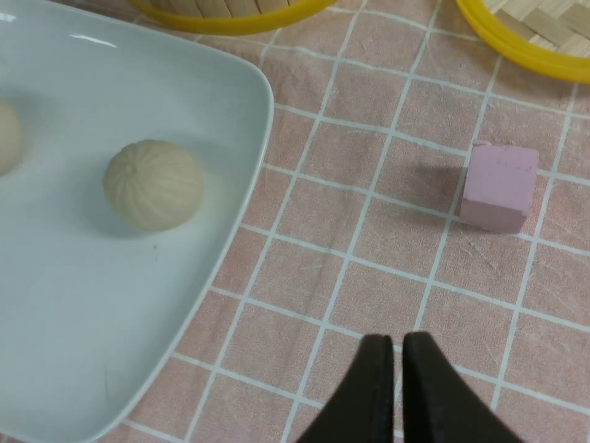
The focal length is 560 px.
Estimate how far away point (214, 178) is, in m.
0.332
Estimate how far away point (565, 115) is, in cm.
32.8
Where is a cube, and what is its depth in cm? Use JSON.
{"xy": [498, 197], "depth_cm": 28.0}
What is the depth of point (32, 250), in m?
0.330
